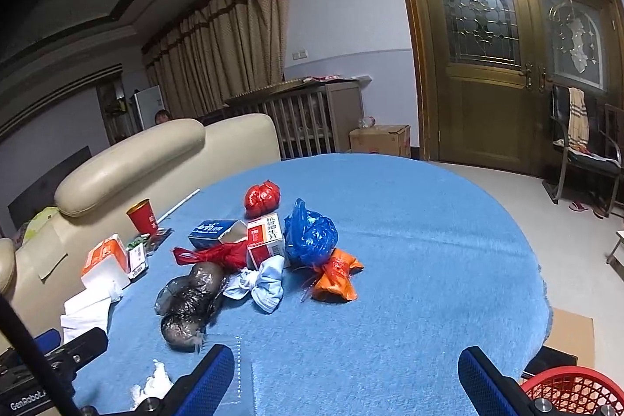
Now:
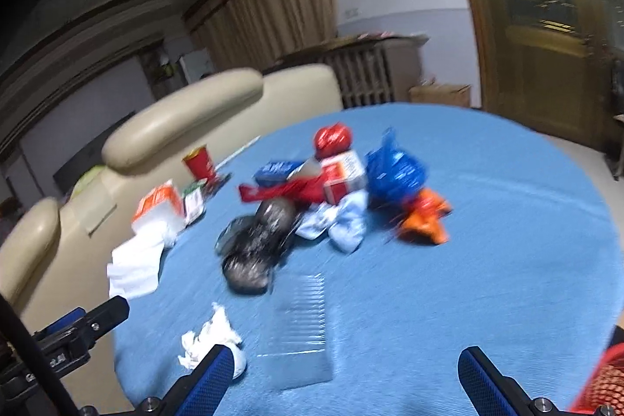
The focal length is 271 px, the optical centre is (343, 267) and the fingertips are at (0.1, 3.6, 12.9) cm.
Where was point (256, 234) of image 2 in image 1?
[188, 297]
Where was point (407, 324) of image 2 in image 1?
[318, 376]
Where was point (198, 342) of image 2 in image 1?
[144, 394]
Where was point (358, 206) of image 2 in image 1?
[276, 270]
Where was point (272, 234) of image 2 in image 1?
[202, 297]
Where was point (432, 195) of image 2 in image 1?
[344, 255]
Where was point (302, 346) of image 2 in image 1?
[229, 397]
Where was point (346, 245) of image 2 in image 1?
[266, 306]
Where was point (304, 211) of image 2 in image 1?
[229, 274]
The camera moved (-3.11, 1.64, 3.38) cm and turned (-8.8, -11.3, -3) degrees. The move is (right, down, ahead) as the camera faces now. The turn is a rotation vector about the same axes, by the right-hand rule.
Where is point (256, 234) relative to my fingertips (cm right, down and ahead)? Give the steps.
Same point in image 1: (188, 297)
Lens distortion: too large to triangulate
Estimated depth ≈ 27.4 cm
Right of the camera ≈ -9.2 cm
Down from the camera ≈ -3.5 cm
From the fingertips = (right, down, depth) - fingertips = (-9.2, -3.5, 27.4) - (0.1, 3.6, 12.9) = (-9.3, -7.1, 14.5) cm
Would the fingertips close on that exact spot? no
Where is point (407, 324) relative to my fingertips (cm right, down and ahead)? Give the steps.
Same point in image 1: (318, 376)
Lens distortion: too large to triangulate
Estimated depth ≈ 20.4 cm
Right of the camera ≈ 5.0 cm
Down from the camera ≈ 4.5 cm
From the fingertips = (right, down, depth) - fingertips = (5.0, 4.5, 20.4) - (0.1, 3.6, 12.9) = (4.9, 0.9, 7.5) cm
Would the fingertips close on that exact spot? no
